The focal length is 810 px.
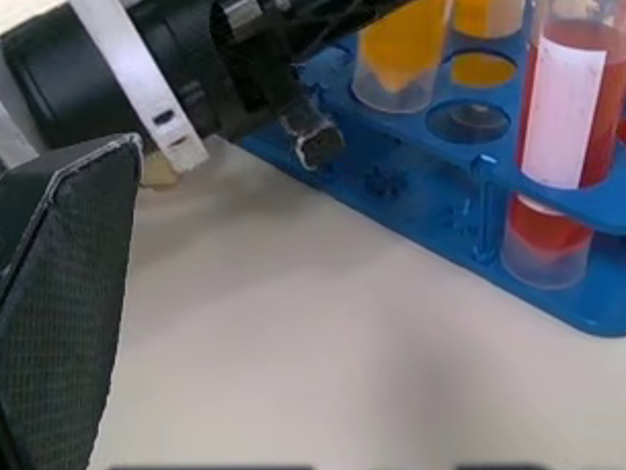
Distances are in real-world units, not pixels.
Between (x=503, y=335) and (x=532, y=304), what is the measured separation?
0.62 inches

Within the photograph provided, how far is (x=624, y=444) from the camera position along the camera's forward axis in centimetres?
21.4

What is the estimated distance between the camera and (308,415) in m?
0.23

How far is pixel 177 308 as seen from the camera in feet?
0.86

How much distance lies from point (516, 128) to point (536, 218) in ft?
0.10

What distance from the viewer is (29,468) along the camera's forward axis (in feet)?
0.23

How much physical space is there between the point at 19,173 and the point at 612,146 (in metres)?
0.18

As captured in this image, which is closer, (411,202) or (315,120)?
(315,120)

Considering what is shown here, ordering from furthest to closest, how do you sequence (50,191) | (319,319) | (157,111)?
(319,319)
(157,111)
(50,191)

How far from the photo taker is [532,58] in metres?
0.21

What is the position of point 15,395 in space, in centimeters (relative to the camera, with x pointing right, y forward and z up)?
(-2.4, 6.6, -1.3)

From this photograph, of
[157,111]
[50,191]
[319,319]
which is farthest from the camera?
[319,319]

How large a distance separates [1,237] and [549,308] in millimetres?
203

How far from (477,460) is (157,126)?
0.12 m

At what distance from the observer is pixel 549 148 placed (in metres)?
0.22

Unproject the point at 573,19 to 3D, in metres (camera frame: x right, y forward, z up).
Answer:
(0.063, 0.193, 0.052)

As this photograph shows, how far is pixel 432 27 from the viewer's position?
25.2 centimetres

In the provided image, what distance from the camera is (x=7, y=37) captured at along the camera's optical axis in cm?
21.6

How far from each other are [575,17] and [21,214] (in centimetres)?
15.7

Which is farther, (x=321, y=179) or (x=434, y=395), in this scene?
(x=321, y=179)

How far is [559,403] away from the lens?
0.23 m

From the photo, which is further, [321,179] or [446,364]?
[321,179]

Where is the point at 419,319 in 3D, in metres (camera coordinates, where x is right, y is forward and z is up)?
(0.033, 0.254, -0.025)
